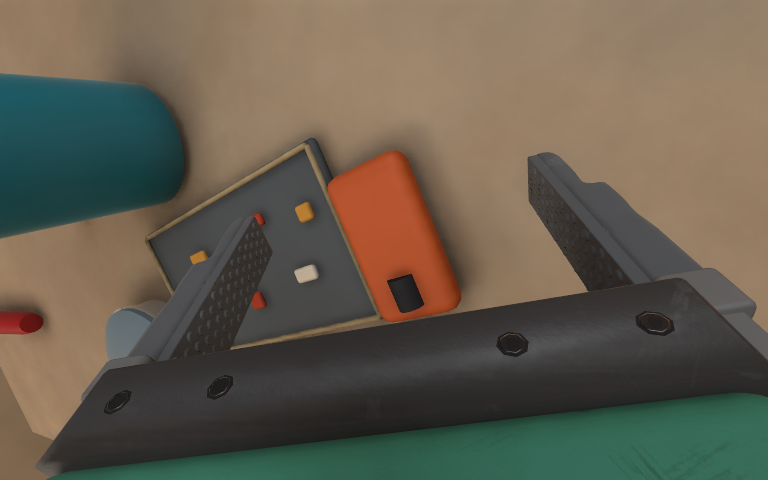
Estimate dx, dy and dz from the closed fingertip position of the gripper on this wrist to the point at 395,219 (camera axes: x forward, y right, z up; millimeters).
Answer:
(57, 4, -1)

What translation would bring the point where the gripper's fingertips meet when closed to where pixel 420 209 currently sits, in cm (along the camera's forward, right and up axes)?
(5.4, 1.8, 0.4)

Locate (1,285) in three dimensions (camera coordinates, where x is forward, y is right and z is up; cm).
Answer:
(57.0, -59.3, -7.0)

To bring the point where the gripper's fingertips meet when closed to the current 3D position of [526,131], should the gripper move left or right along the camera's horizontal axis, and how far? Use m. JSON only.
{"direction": "right", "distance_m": 0.069}

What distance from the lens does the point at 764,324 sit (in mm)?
164

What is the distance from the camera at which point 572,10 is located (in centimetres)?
16.2

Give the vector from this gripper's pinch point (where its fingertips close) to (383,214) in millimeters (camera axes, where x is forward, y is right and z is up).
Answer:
(59, -2, 2)

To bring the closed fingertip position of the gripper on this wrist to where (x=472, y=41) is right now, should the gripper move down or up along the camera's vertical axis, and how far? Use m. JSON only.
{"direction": "up", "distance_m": 0.086}

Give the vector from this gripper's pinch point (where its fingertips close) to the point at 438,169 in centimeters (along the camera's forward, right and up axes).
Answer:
(5.8, 2.9, 2.7)

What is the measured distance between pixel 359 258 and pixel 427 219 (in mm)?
50

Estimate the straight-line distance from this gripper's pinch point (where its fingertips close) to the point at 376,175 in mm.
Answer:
59

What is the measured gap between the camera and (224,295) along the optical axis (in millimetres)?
122

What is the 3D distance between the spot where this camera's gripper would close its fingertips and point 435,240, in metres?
0.07

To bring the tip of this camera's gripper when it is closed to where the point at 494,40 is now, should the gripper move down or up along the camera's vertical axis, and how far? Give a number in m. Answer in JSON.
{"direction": "up", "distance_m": 0.084}

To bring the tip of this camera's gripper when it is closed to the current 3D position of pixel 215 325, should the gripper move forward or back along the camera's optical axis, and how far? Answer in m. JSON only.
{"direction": "back", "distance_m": 0.037}

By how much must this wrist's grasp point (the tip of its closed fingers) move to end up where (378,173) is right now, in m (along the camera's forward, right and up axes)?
(0.053, -0.005, 0.024)

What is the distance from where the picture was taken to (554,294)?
0.661 ft

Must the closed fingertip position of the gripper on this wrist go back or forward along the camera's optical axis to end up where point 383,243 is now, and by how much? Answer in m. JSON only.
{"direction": "forward", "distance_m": 0.065}

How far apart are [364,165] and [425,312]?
0.306ft

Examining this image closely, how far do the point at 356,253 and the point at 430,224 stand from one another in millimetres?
51
